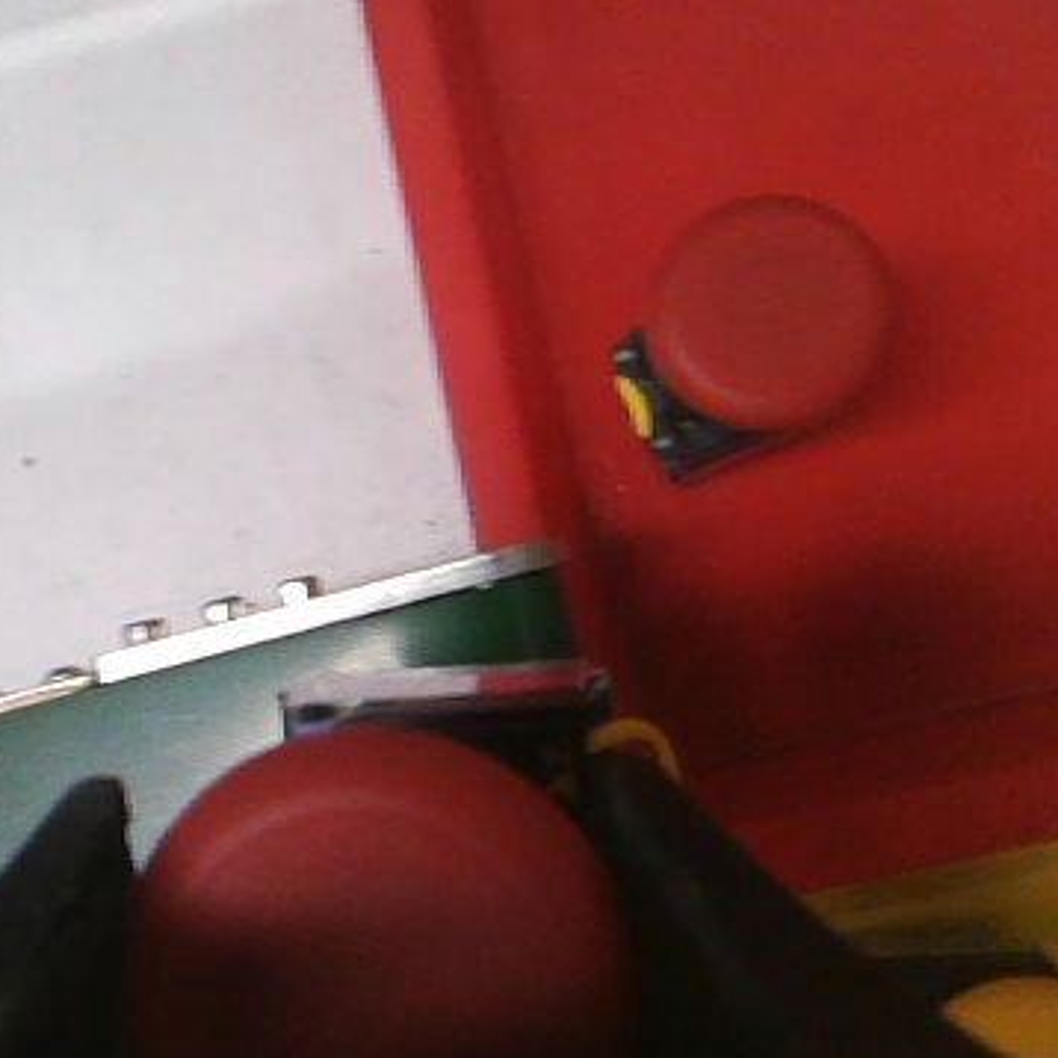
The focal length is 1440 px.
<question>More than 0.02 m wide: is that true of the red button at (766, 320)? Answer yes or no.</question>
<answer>Yes</answer>
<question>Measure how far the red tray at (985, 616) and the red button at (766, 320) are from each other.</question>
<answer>0.099 m</answer>
